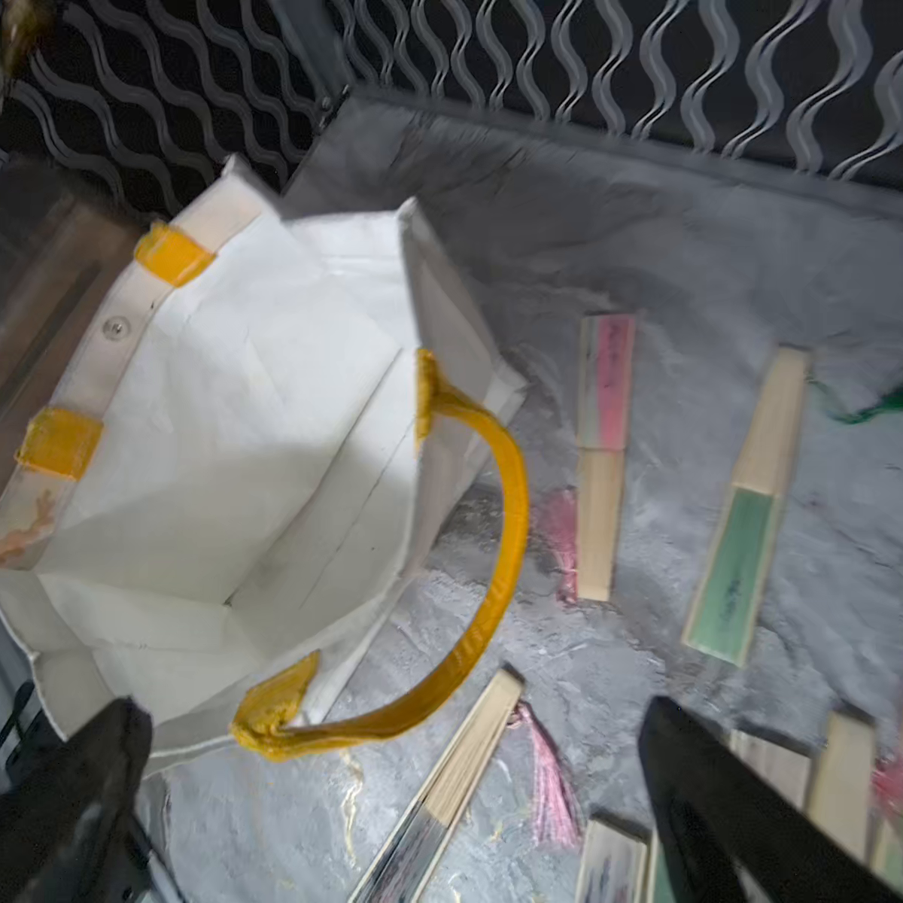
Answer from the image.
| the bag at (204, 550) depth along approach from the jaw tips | 10.4 in |
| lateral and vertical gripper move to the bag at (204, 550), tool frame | 6.3 in to the left, then 6.4 in down |
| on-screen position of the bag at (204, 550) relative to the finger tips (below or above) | above |
